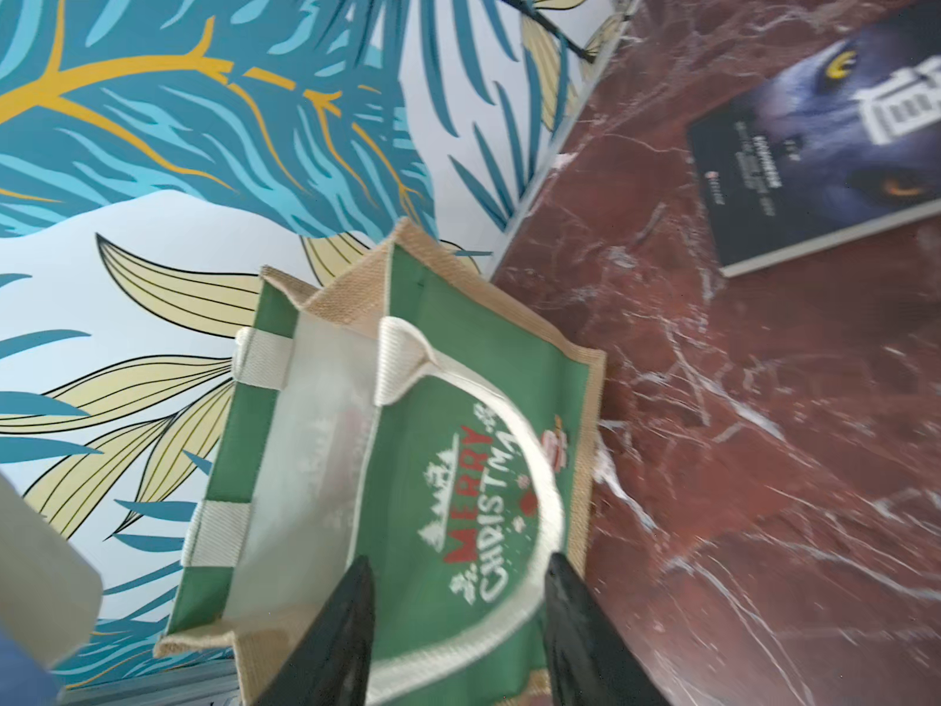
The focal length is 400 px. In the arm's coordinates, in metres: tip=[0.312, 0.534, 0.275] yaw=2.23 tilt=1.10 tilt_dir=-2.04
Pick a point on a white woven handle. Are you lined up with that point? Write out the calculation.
White woven handle: at (409, 359)
Spot straight below the gripper: (696, 571)
Error right in the image ≈ -0.058 m
Error up in the image ≈ 0.083 m
Image right, in the arm's axes = (cos(yaw), sin(yaw)) = (cos(2.23), sin(2.23)) = (-0.612, 0.790)
Image up, in the arm's axes = (-sin(yaw), cos(yaw)) = (-0.790, -0.612)
Move = error right × image right + error up × image up = -0.058 × (-0.612, 0.790) + 0.083 × (-0.790, -0.612) = (-0.030, -0.097) m
Target = tip + move = (0.312, 0.534) + (-0.030, -0.097) = (0.282, 0.437) m
Distance to move = √((-0.030)² + (-0.097)²) = 0.102 m
Lined up (within 0.02 m)? 0.102 ≥ 0.02, so no
